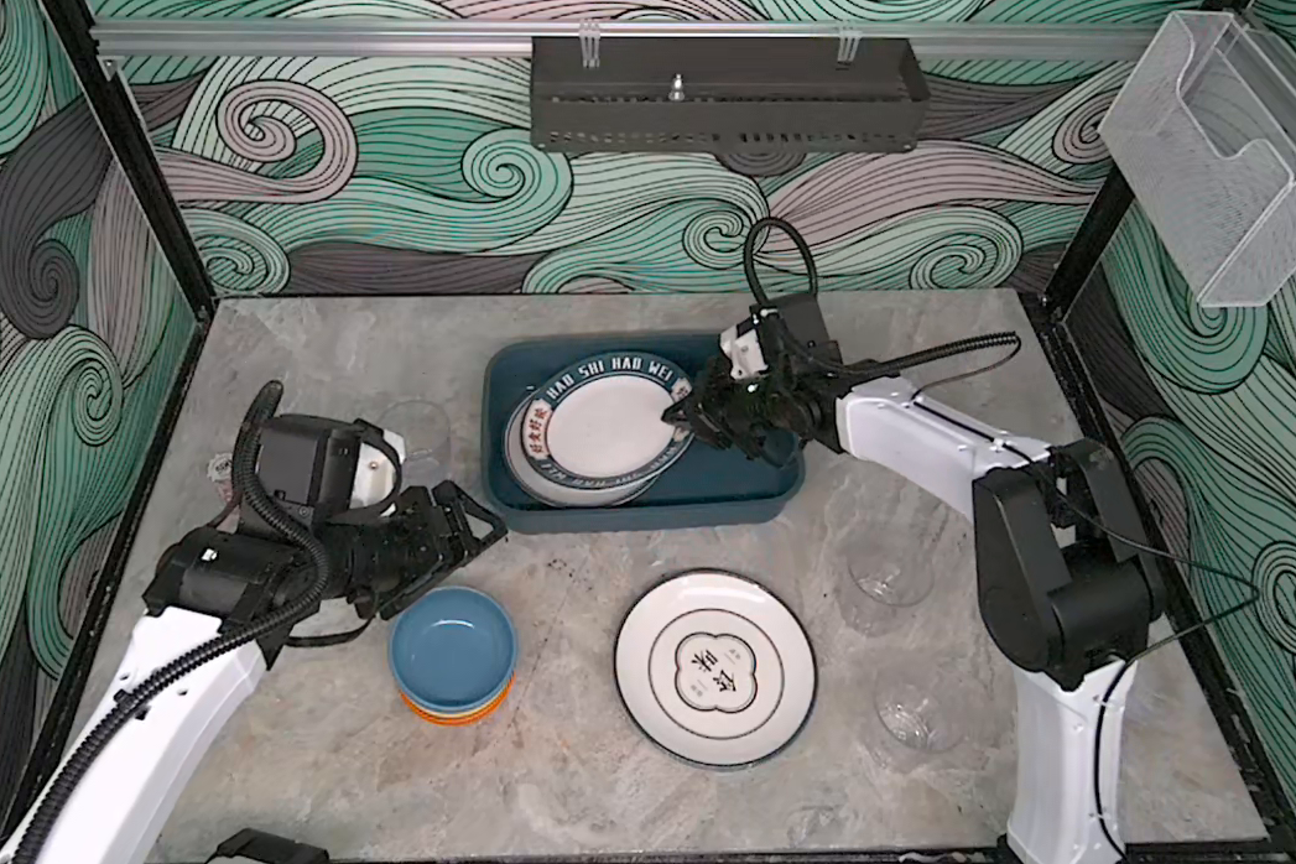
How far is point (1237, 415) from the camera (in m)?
0.96
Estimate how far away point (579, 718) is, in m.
0.88
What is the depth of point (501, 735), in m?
0.86
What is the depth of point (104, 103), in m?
1.02
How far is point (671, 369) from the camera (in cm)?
101.8
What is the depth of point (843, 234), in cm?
122.9
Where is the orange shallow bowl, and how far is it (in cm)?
(427, 713), 80.9 cm
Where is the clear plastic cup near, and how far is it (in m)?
(921, 712), 0.851 m
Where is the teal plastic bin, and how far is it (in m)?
(717, 488), 1.007 m
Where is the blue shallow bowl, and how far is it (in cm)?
(446, 651), 84.0 cm
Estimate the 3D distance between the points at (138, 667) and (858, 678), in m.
0.69
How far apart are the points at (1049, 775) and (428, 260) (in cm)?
93.6
